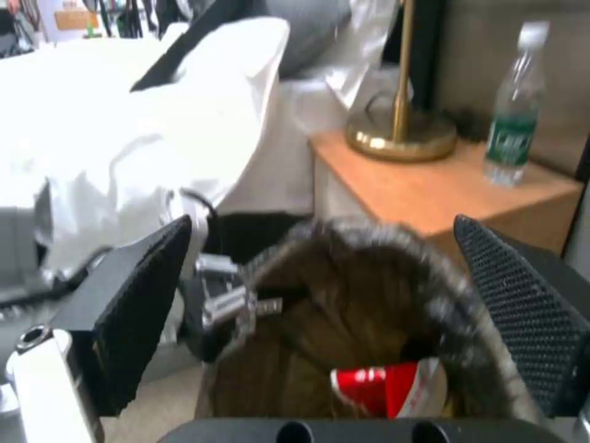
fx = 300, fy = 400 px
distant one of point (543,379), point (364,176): point (364,176)
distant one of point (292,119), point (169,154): point (292,119)
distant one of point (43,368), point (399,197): point (399,197)
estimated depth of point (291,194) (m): 0.70
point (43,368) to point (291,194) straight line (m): 0.64
